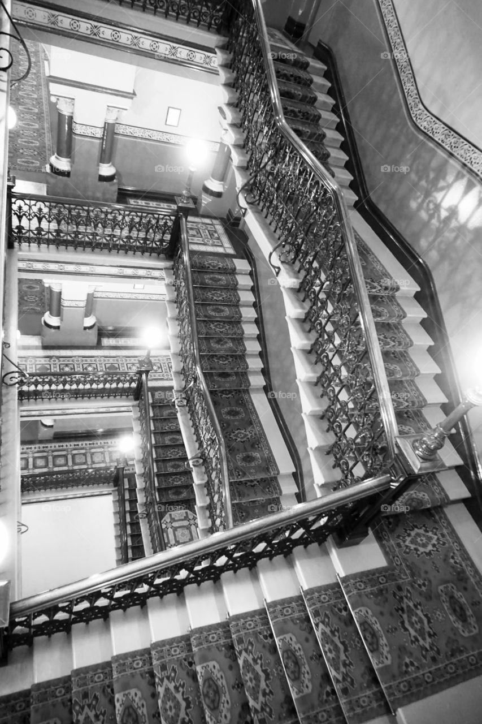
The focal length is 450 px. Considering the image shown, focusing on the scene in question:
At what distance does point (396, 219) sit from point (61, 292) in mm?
6804

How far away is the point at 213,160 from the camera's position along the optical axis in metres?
8.53

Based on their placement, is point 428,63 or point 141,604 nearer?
point 141,604

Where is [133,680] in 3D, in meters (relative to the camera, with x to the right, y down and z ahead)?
(-0.63, 1.87, 2.63)

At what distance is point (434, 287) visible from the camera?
4.46 m

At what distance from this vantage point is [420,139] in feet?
14.6

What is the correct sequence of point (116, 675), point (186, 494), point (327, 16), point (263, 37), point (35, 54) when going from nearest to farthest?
point (116, 675) < point (263, 37) < point (327, 16) < point (186, 494) < point (35, 54)

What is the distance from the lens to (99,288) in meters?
9.74

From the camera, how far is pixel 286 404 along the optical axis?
5.87m

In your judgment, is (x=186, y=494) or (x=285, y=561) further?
(x=186, y=494)

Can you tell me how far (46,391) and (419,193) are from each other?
20.0ft

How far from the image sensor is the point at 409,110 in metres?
4.53

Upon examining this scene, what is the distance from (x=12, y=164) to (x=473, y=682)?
8.84 metres

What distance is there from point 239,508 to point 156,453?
9.42 feet

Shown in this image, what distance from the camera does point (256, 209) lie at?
15.9 ft

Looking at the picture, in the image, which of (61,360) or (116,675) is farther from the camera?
(61,360)

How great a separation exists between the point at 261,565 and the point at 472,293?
295 centimetres

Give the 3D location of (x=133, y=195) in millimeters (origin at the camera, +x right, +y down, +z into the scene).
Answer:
(-2059, -3164, 8547)

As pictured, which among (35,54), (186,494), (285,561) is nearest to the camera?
(285,561)

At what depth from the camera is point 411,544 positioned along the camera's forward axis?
3322mm

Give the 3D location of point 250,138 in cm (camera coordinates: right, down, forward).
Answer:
(10, -237, 475)

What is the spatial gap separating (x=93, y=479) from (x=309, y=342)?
6882 millimetres

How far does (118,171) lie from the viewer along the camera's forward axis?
27.3 ft
